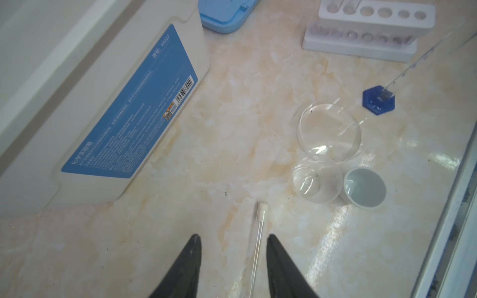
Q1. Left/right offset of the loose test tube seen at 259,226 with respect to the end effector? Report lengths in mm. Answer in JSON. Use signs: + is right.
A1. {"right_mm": 39}

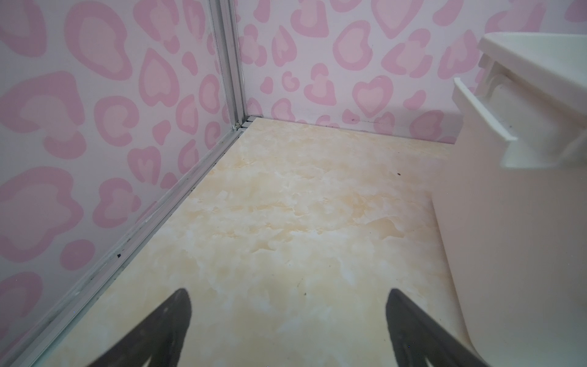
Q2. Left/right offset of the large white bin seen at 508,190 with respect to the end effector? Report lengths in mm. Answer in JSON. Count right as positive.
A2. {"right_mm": 149}

